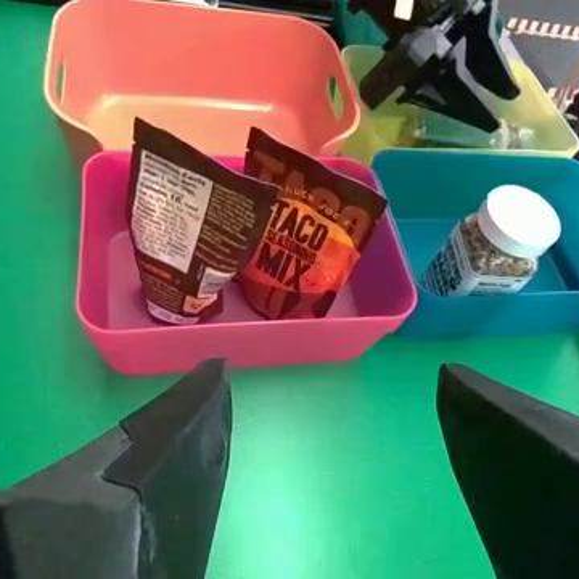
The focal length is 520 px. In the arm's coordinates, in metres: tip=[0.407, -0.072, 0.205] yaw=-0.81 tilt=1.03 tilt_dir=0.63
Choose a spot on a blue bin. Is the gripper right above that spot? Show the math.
Blue bin: pixel (573, 259)
Where the gripper would land: (232, 565)
Offset right in the picture ≈ 0.253 m
Offset up in the picture ≈ 0.223 m
Picture right, in the arm's axes = (cos(yaw), sin(yaw)) = (cos(-0.81), sin(-0.81)) = (0.689, -0.724)
Picture up, in the arm's axes = (-sin(yaw), cos(yaw)) = (0.724, 0.689)
Move = offset right × picture right + offset up × picture up = 0.253 × (0.689, -0.724) + 0.223 × (0.724, 0.689) = (0.336, -0.030) m
Target = tip + move = (0.407, -0.072) + (0.336, -0.030) = (0.743, -0.102) m
Distance to move = √(0.336² + (-0.030)²) = 0.337 m
Lined up (within 0.02 m)? 0.337 ≥ 0.02, so no
